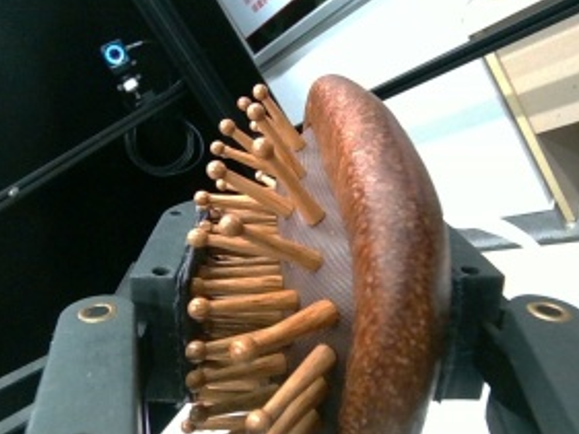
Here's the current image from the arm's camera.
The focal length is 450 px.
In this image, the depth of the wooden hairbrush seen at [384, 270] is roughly 0.066 m.
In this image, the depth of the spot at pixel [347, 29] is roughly 1.418 m.
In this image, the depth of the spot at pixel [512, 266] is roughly 0.476 m.
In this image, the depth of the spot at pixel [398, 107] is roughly 1.499 m.
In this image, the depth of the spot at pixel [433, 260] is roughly 0.067 m.
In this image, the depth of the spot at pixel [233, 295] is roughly 0.093 m.
